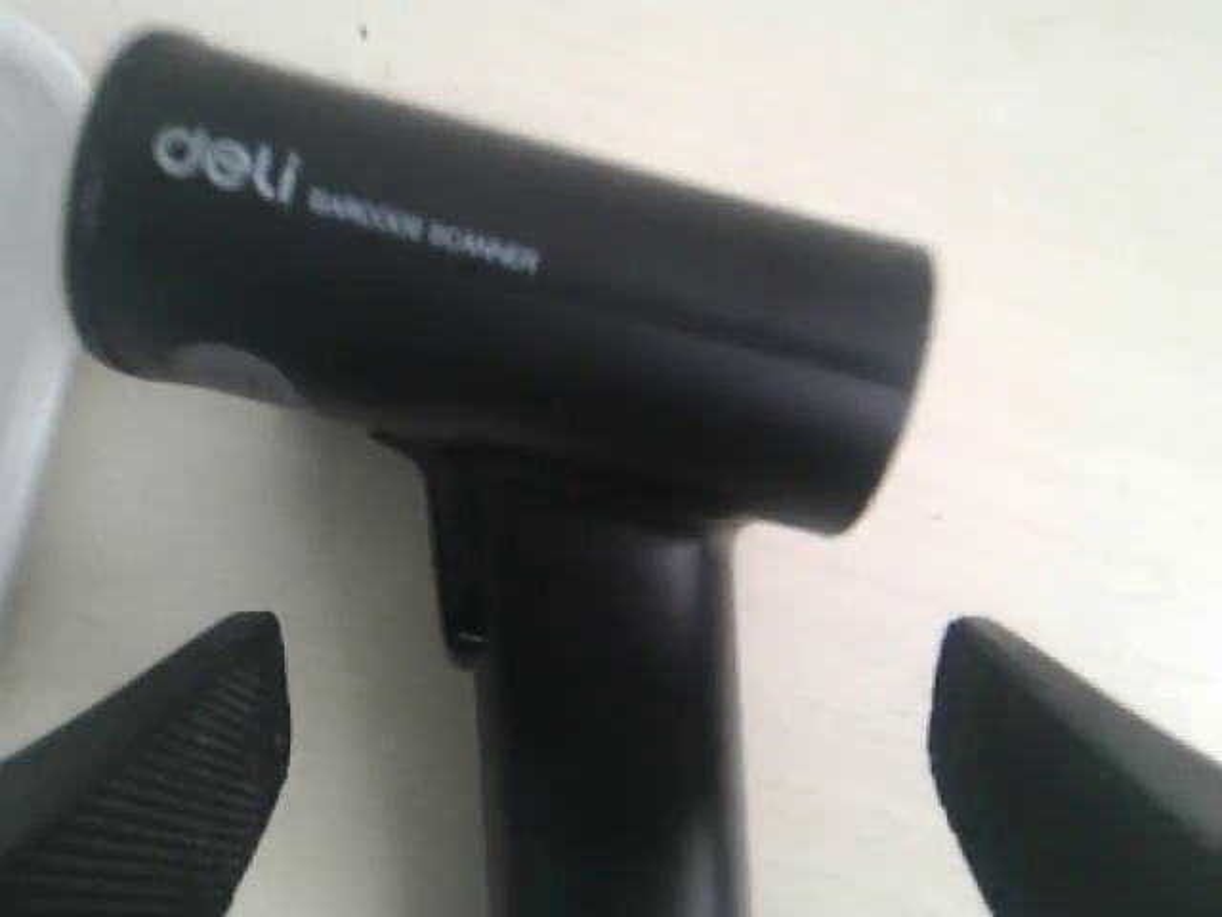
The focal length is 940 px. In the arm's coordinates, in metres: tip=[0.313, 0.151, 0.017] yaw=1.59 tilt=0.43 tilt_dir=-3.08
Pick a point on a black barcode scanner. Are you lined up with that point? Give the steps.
Black barcode scanner: at (537, 325)
Going straight down, the gripper lands at: (620, 677)
Gap right in the image ≈ -0.010 m
Gap up in the image ≈ 0.042 m
Image right, in the arm's axes = (cos(yaw), sin(yaw)) = (cos(1.59), sin(1.59)) = (-0.019, 1.000)
Image up, in the arm's axes = (-sin(yaw), cos(yaw)) = (-1.000, -0.019)
Move = gap right × image right + gap up × image up = -0.010 × (-0.019, 1.000) + 0.042 × (-1.000, -0.019) = (-0.042, -0.011) m
New position = tip + move = (0.313, 0.151) + (-0.042, -0.011) = (0.271, 0.140) m
Distance to move = √((-0.042)² + (-0.011)²) = 0.043 m
Lined up (within 0.02 m)? 0.043 ≥ 0.02, so no
